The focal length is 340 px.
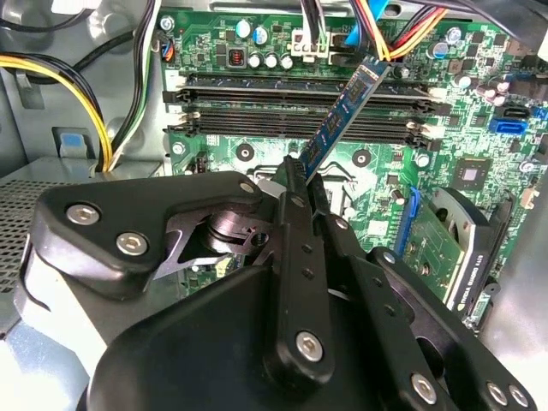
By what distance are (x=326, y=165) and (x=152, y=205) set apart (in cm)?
15.4

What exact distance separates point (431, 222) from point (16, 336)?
0.199 meters

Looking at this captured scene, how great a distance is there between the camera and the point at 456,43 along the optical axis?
0.185 m

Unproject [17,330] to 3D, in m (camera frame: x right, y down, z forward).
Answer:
(-0.082, 0.041, 0.108)

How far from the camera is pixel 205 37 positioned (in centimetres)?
19.0

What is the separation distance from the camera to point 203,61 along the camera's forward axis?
195 mm

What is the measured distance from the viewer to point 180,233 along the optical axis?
3.83 inches

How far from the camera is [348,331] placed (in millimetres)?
83

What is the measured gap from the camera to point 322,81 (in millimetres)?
194

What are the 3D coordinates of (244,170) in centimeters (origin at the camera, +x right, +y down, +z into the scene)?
(-1.9, -2.1, 22.8)

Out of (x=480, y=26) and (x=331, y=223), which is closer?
(x=331, y=223)

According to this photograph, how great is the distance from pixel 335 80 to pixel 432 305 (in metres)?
0.138

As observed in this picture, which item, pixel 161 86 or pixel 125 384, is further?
pixel 161 86

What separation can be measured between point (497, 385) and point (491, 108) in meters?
0.173

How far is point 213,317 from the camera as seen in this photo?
70 millimetres

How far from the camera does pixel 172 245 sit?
3.82 inches

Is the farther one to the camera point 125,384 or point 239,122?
point 239,122

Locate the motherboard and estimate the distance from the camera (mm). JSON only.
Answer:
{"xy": [257, 153], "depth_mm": 222}
